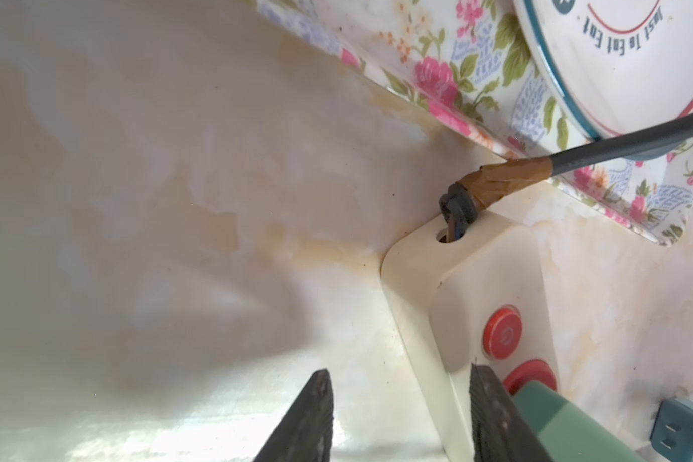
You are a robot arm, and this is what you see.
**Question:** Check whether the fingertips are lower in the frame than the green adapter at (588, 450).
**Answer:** no

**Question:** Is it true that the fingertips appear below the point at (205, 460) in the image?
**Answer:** no

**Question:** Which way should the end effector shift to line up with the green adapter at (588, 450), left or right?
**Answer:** right

